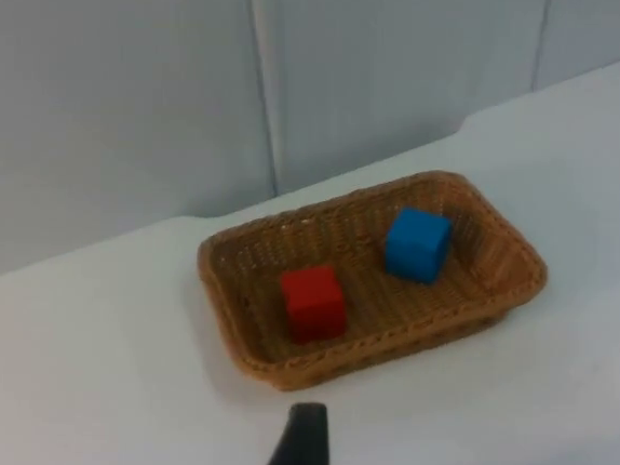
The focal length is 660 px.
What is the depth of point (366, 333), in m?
0.620
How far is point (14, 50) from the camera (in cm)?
59.4
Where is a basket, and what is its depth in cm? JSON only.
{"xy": [493, 271], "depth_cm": 64.7}
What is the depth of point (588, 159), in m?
0.812
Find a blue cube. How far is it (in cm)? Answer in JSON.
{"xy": [418, 237], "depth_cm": 63.4}
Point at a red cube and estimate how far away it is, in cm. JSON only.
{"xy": [315, 307], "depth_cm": 58.2}
